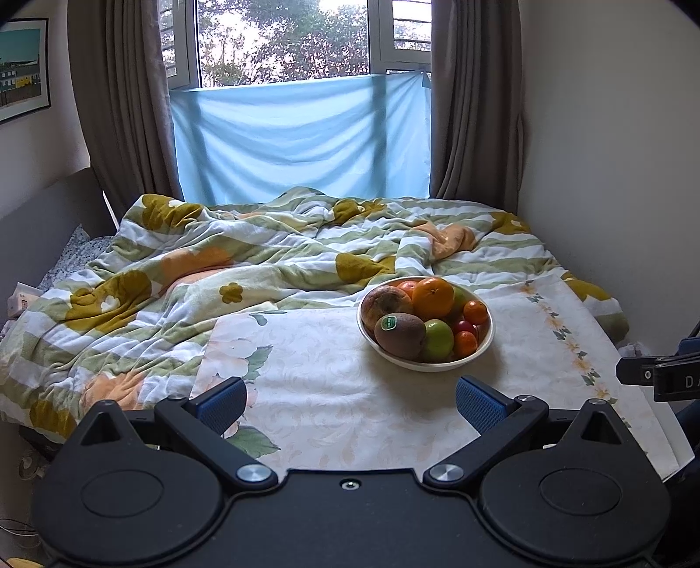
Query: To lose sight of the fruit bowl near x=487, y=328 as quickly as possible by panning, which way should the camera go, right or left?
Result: left
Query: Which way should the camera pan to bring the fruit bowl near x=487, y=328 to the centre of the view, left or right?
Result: right
